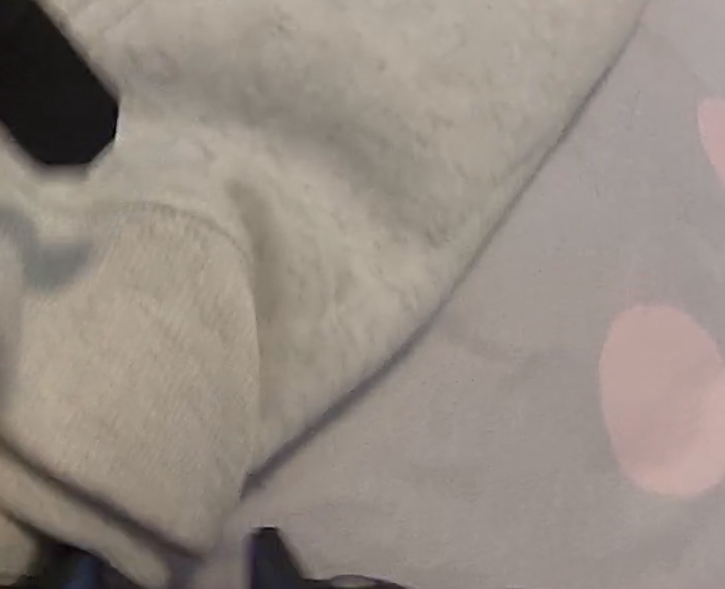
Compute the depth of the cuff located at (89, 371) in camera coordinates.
About 12.4 cm from the camera.
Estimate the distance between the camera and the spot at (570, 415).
About 22.2 cm from the camera.
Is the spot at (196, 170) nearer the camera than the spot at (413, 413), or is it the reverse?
The spot at (196, 170) is closer to the camera.
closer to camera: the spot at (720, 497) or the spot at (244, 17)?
I'd say the spot at (244, 17).
